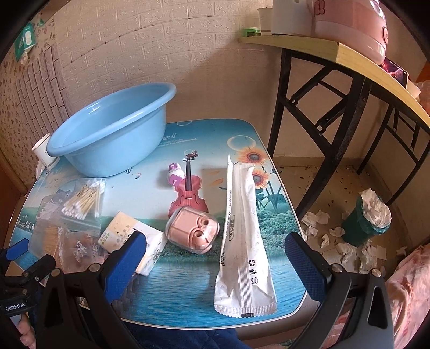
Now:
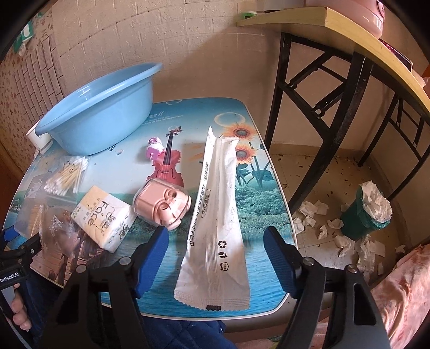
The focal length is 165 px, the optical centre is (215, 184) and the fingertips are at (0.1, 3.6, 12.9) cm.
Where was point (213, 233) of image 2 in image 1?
[243, 254]
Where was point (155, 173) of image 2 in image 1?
[178, 199]
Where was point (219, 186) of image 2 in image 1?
[243, 212]
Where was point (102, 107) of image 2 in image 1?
[121, 133]
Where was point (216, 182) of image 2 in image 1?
[240, 209]
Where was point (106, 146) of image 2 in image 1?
[122, 169]
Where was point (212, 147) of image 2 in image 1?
[231, 174]
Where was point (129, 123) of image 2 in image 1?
[146, 148]
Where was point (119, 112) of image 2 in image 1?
[137, 137]
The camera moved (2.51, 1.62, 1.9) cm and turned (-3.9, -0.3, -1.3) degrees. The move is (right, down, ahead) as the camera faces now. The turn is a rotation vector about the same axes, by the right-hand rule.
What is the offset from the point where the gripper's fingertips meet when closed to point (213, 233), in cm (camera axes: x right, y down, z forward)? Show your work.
Same point in image 1: (243, 254)
Lens distortion: too large to triangulate
Depth ~ 11.5 cm
Right of the camera ~ -0.1 cm
Down from the camera ~ 3.6 cm
From the fingertips = (right, down, depth) - fingertips = (-0.1, 3.6, 11.5) - (0.1, 3.6, 12.9) = (-0.2, 0.0, -1.4) cm
Between the fingers? yes
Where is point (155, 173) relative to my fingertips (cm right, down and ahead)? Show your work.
Same point in image 1: (178, 199)
Lens distortion: too large to triangulate
Depth ~ 18.0 cm
Right of the camera ~ -6.9 cm
Down from the camera ~ -1.2 cm
From the fingertips = (right, down, depth) - fingertips = (-6.9, -1.2, 18.0) - (0.1, 3.6, 12.9) = (-7.0, -4.8, 5.1) cm
Between the fingers? no
